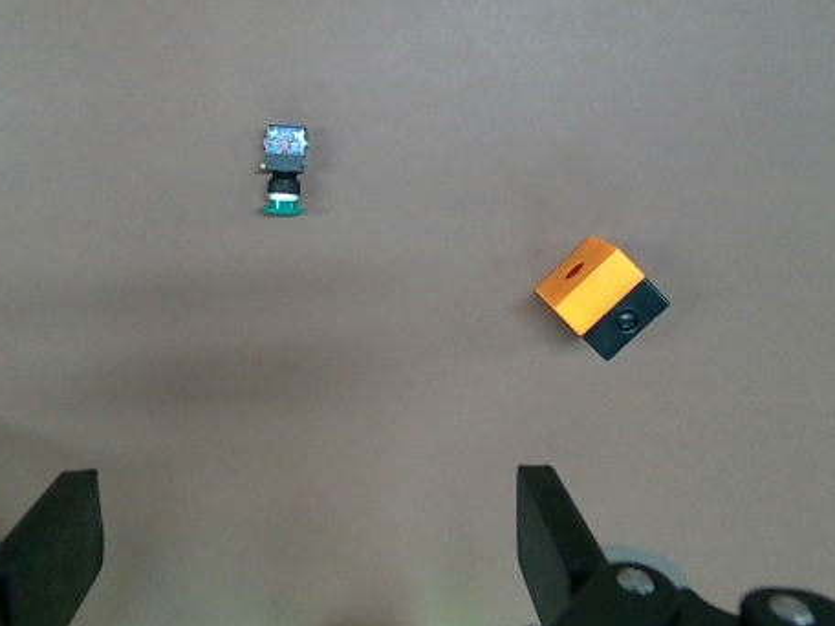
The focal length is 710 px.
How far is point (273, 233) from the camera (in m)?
0.657
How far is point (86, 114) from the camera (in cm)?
64.8
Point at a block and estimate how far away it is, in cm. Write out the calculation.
Location: (597, 288)
Endpoints: (567, 261), (639, 332)
Size in pixels = sqrt((639 - 567)**2 + (332 - 261)**2) = 101 px
Physical size ~ 8.4 cm
Distance from the camera = focal length * physical size / size in pixels = 710 * 8.4 / 101 = 59.0 cm
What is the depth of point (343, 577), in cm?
69.7
